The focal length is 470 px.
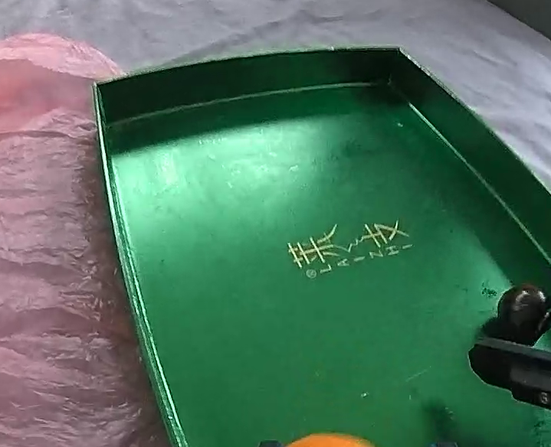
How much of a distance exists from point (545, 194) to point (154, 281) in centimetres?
20.6

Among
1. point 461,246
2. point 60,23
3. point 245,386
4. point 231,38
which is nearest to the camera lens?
point 245,386

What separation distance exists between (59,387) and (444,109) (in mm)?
276

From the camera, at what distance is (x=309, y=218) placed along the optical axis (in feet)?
0.787

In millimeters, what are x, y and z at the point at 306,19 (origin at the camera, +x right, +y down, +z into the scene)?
(22, -200, 429)

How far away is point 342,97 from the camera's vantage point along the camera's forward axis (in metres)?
0.329

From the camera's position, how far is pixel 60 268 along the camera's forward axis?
7.97 inches

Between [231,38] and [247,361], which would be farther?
[231,38]

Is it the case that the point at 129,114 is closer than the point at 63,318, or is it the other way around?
the point at 63,318

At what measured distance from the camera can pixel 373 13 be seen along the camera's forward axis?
45.9cm

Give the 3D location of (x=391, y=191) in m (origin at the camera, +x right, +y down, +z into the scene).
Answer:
(0.064, -0.019, 0.259)

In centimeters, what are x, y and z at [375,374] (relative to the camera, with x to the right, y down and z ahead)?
(4.0, 6.1, 17.9)

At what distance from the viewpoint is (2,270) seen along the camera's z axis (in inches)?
7.76

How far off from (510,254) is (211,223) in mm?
158

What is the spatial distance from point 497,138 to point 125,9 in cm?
39.7

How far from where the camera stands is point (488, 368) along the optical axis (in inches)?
6.00

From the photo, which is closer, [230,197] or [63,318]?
[63,318]

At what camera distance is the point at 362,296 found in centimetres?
20.7

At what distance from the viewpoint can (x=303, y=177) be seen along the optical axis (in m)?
0.263

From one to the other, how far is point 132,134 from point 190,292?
130mm

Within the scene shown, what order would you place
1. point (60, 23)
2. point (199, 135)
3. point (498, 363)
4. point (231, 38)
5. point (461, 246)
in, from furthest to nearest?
1. point (60, 23)
2. point (231, 38)
3. point (199, 135)
4. point (461, 246)
5. point (498, 363)

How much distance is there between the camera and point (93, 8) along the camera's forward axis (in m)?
0.464

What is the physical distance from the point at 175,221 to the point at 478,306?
15.3 cm
